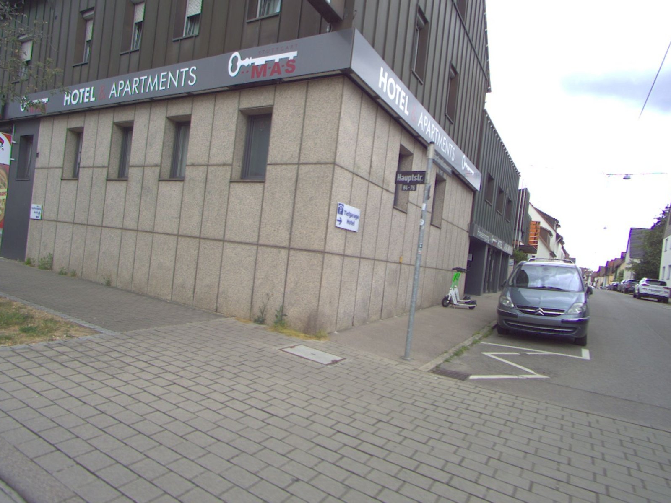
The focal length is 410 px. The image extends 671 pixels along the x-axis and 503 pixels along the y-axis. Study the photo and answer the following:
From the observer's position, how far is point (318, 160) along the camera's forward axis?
275 inches

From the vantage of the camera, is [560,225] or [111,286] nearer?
[111,286]

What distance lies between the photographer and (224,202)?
8.04m

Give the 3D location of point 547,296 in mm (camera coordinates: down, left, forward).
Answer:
(920, -4505, 8833)

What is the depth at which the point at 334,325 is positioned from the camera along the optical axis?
722 centimetres

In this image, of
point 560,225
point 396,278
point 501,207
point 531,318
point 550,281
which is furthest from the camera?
point 560,225

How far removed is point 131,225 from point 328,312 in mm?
5390

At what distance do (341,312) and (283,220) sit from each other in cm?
189

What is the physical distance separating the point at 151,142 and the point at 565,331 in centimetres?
966

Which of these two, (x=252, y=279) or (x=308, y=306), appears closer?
(x=308, y=306)

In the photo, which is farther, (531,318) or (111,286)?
(111,286)

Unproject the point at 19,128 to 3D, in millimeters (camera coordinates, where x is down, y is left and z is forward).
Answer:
(-3638, 9743, 12756)

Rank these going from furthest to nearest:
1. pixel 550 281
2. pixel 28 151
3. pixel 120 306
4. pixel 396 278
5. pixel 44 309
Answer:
pixel 28 151 → pixel 550 281 → pixel 396 278 → pixel 120 306 → pixel 44 309

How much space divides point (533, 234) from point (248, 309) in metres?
45.1

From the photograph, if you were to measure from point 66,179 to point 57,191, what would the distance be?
1.40 feet

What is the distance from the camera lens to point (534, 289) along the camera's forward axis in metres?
9.08

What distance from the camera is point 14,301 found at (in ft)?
23.2

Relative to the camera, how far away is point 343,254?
7.25 meters

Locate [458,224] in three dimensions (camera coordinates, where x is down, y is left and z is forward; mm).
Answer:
(-855, -4030, 13631)

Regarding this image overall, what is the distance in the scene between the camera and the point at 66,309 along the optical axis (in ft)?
22.2

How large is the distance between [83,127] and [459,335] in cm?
1060

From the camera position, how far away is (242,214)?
776 centimetres

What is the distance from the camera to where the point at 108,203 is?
9968 millimetres
